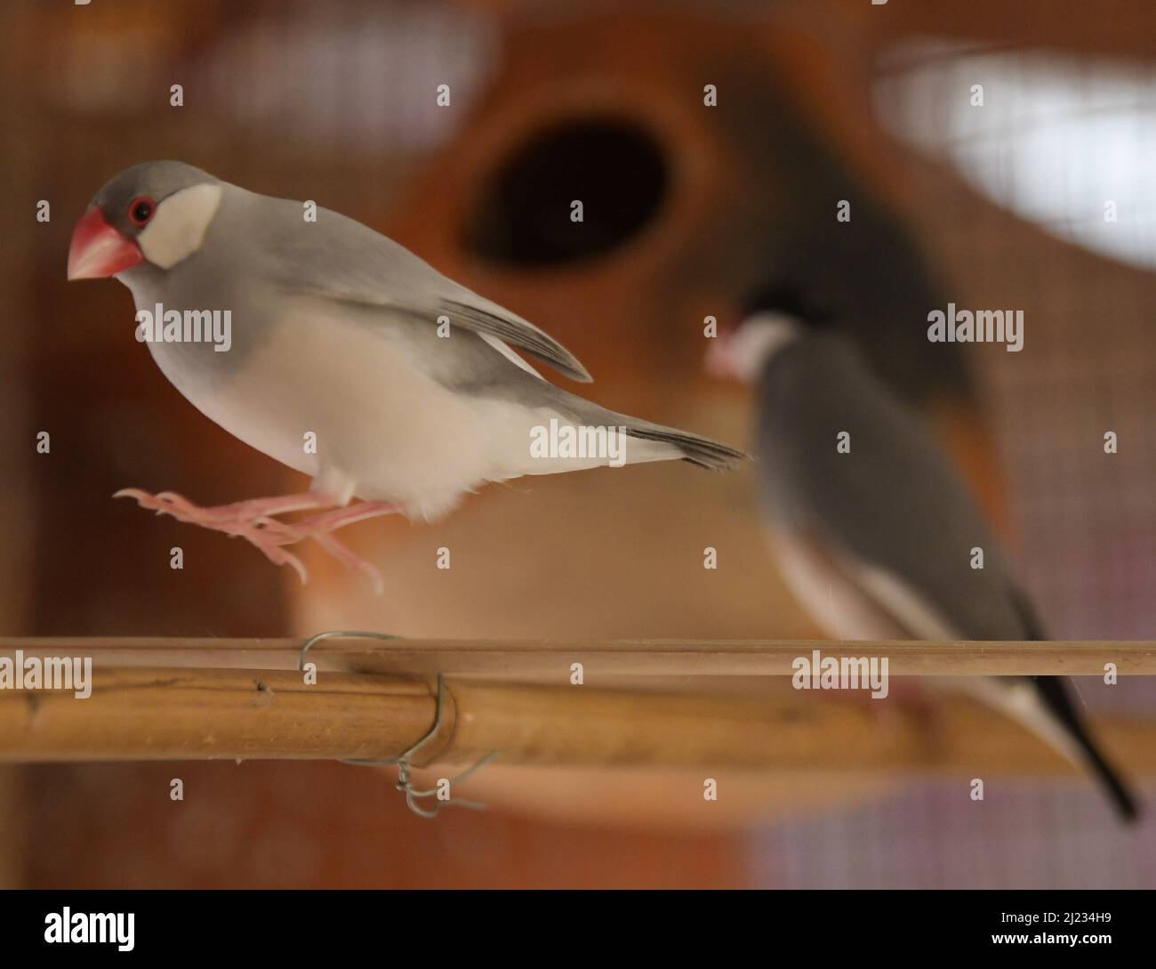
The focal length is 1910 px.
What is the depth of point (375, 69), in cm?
43.2
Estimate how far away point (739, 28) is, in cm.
48.0
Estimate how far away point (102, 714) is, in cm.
30.9
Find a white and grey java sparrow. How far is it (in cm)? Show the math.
Location: (341, 359)
Opposite edges: (77, 230), (725, 466)
Size in the image = sqrt((725 - 77)^2 + (466 - 230)^2) = 690 px
Physical size: about 12.8 cm
Depth = focal length * physical size / size in the image = 1910 * 12.8 / 690 = 35.4 cm
